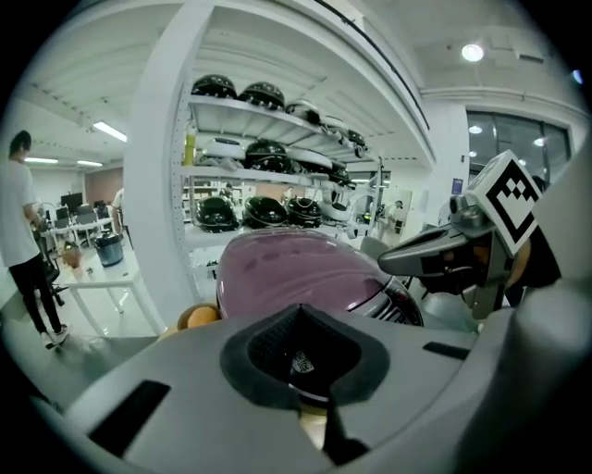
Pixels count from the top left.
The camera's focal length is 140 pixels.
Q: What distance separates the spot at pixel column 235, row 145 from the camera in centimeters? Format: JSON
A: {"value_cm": 73.7}
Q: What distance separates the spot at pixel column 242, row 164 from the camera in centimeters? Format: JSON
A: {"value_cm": 83.0}
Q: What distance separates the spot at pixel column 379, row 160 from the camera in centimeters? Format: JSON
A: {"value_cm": 144.5}
